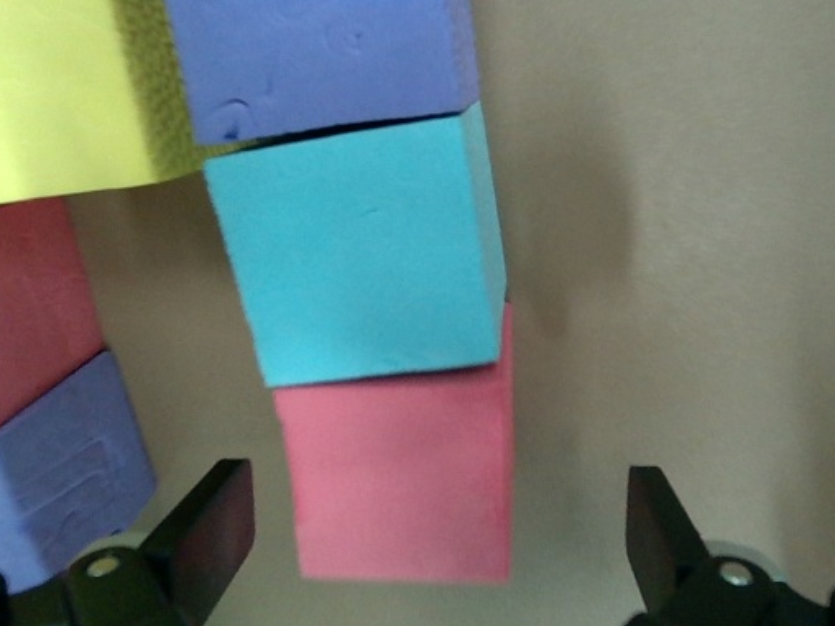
Which way, rightward or leftward in the camera's view, must the yellow block at pixel (66,76) be slid to knock into the red block at pixel (401,459)?
(a) rightward
(b) leftward
(a)
Does the yellow block at pixel (66,76) come before or after the image centre in a right-to-left scan?
(a) after
(b) before
(a)
Does a band rising from the image's bottom edge touch the light blue block at pixel (365,242) before it touches the yellow block at pixel (66,76)?
(a) yes
(b) no
(a)
In pixel coordinates with the origin at the top-left and y increasing downward, which has the larger y value: the yellow block at pixel (66,76) or the red block at pixel (401,459)?
(a) the yellow block
(b) the red block
(b)
